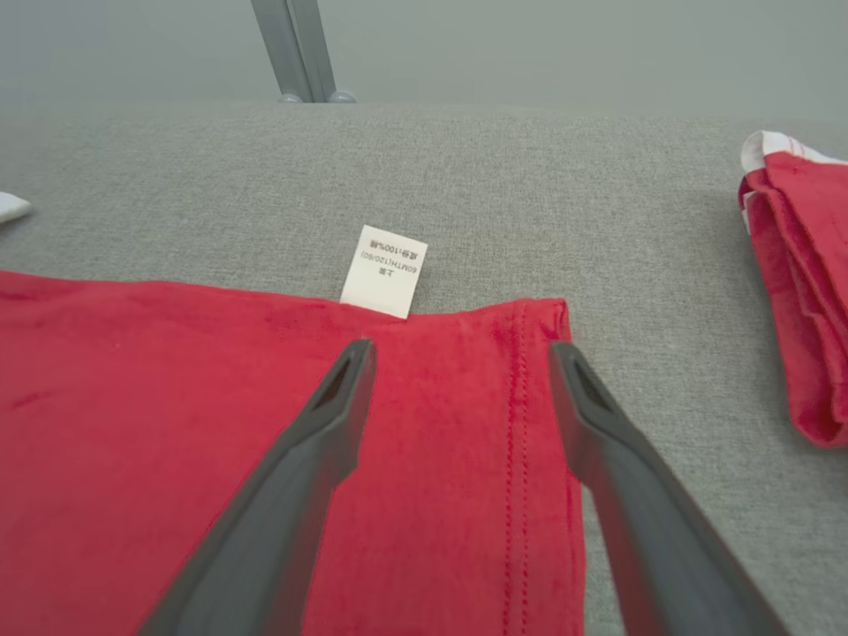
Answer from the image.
Is the breadth of the tag smaller than 1.2 centimeters? Answer yes or no.
no
How far away from the viewer does the tag sit in centimeters? Reply in plain English.
It's about 16.5 centimeters away.
